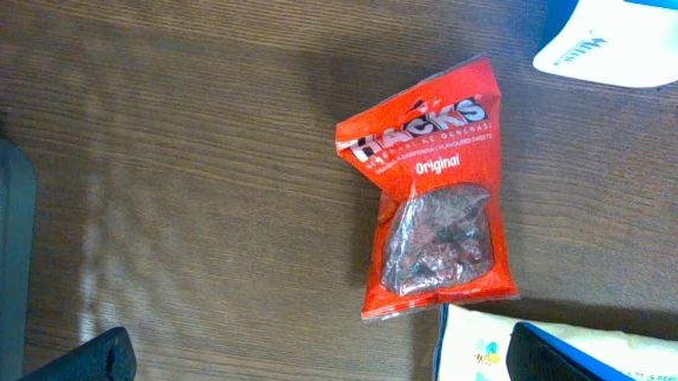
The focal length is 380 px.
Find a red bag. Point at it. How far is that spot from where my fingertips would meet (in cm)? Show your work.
Where the fingertips would meet: pixel (319, 346), depth ≈ 9.5 cm
Red bag: pixel (420, 142), depth ≈ 22.2 cm
Ahead = object depth - fingertip depth = 22.2 - 9.5 = 12.7 cm
Right of the fingertips ≈ 5.7 cm
Down from the fingertips ≈ -7.4 cm
Straight-line distance = √(ahead² + right² + down²) = √(12.7² + 5.7² + (-7.4)²) = 15.8 cm
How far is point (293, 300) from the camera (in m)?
0.29
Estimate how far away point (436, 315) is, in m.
0.29
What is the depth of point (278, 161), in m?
0.28
